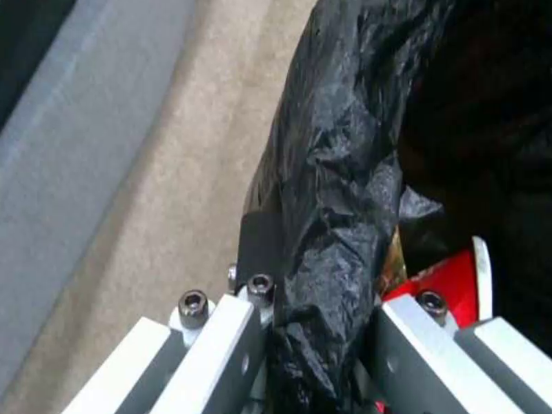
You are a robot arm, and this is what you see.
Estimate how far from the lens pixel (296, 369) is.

The camera is 8.6 cm from pixel (296, 369).

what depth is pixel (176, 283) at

It's 45.3 cm away.

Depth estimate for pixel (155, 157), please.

It's about 52.0 cm away.

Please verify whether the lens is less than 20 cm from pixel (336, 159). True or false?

True

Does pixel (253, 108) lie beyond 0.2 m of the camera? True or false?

True

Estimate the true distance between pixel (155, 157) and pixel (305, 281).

Just about 48.0 cm.

